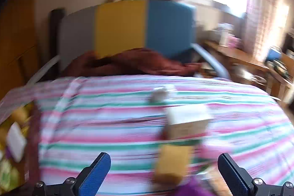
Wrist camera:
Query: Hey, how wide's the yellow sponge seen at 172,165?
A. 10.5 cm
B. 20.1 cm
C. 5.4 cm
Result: C
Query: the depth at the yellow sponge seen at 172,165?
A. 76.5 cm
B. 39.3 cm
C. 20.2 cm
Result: C
